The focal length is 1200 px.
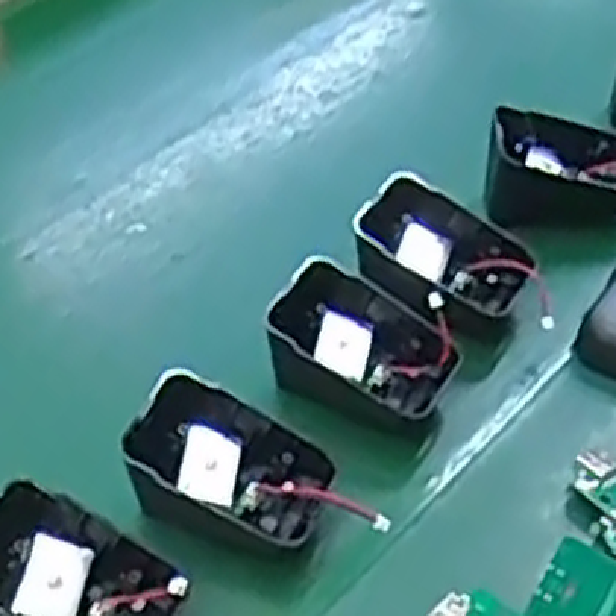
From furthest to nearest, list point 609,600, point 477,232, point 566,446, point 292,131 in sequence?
1. point 292,131
2. point 477,232
3. point 566,446
4. point 609,600

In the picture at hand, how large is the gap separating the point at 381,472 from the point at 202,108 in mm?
238

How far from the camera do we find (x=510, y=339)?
1.610 ft

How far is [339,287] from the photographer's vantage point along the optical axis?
0.464 m

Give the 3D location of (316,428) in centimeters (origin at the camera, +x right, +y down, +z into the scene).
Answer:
(0.3, 4.6, 46.2)

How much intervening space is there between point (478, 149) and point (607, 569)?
0.236 m

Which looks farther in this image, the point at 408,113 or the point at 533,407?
the point at 408,113

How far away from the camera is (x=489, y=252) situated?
489 mm

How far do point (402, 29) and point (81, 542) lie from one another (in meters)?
0.369

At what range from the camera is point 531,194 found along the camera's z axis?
51.7 centimetres

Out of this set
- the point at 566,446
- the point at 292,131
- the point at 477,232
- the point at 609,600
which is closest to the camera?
the point at 609,600

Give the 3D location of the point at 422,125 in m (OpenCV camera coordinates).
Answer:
(0.055, -0.089, 0.584)

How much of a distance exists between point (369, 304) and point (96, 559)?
0.147 m

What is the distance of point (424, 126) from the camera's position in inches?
22.91

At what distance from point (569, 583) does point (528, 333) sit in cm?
13.4

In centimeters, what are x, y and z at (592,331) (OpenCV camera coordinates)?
(10.7, 0.9, 45.7)

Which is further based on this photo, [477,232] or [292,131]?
[292,131]

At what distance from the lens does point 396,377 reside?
1.464 feet

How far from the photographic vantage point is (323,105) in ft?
1.978

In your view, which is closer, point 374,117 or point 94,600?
point 94,600

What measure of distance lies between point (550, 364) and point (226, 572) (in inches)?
6.22

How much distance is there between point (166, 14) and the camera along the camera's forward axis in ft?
2.690

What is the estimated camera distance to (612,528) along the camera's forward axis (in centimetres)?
40.2
